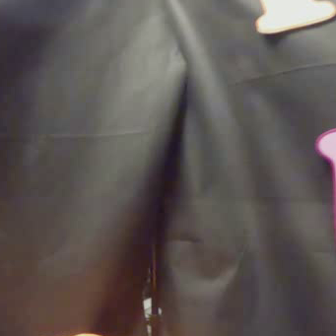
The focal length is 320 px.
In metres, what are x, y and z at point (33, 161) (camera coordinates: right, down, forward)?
(-0.215, -0.021, 0.489)

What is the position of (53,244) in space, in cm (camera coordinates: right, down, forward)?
(-18.9, 13.8, 49.3)

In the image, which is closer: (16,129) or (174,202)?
(16,129)

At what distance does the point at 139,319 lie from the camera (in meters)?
0.64

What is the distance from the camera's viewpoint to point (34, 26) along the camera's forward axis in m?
0.50

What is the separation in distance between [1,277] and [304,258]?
50.7 cm

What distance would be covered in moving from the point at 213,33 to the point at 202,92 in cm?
17.4

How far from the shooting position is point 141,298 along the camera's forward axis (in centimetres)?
64.4

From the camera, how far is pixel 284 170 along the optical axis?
551 mm

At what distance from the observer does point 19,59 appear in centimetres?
48.1

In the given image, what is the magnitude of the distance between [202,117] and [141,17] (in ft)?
1.02

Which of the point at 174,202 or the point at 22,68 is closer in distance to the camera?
the point at 22,68

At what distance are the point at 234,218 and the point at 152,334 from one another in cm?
39.1

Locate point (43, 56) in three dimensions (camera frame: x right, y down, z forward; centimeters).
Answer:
(-21.3, -23.5, 51.3)

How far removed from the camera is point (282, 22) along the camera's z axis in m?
0.57

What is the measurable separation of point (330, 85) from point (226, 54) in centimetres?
23.1

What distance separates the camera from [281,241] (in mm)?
534

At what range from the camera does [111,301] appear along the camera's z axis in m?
0.57

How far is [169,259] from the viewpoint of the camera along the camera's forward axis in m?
0.65

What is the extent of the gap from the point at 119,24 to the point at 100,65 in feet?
0.46
